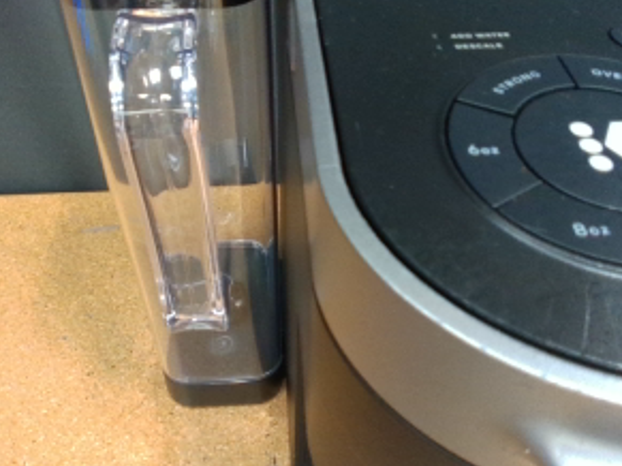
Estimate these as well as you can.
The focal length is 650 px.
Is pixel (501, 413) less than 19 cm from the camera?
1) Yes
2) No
1) Yes

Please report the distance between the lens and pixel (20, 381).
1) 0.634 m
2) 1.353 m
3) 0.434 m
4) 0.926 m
3) 0.434 m

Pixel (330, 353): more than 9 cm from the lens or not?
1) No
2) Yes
2) Yes

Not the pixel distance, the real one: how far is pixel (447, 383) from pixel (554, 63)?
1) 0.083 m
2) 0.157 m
1) 0.083 m

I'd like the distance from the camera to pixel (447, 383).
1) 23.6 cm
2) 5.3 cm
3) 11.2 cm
3) 11.2 cm

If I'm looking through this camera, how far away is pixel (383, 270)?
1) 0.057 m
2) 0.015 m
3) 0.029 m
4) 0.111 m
4) 0.111 m

